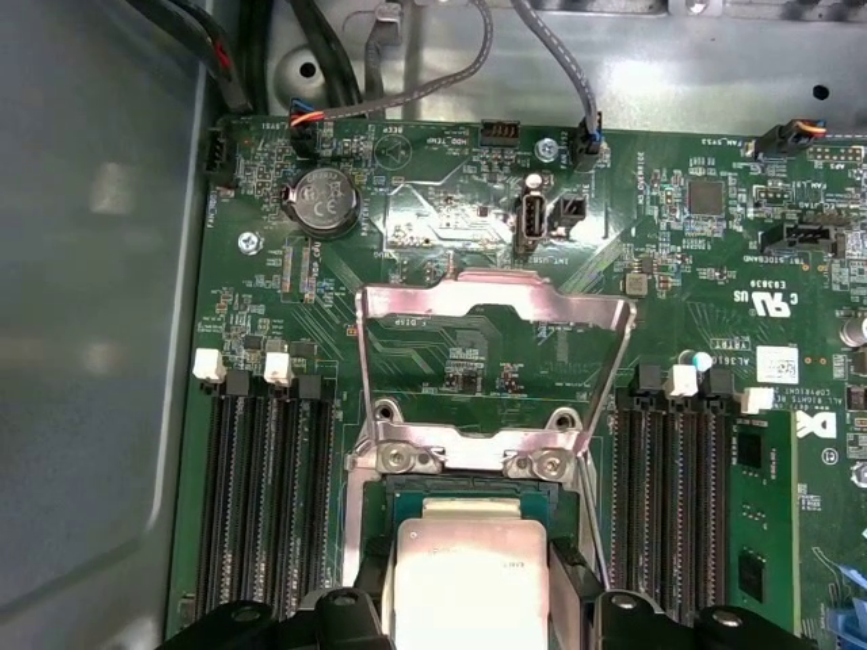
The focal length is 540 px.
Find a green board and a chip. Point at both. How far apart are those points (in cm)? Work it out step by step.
Green board: at (679, 206), depth ≈ 17.3 cm
Chip: at (706, 195), depth ≈ 17.3 cm
Offset in the image plane ≈ 1.0 cm
Depth offset = 17.3 - 17.3 = 0.0 cm
Total distance = √(offset in the image plane² + depth offset²) = √(1.0² + 0.0²) = 1.0 cm
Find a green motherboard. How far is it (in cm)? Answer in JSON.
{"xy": [736, 251], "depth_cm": 17.1}
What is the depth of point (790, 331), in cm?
16.8
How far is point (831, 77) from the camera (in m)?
0.191
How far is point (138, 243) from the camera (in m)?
0.144
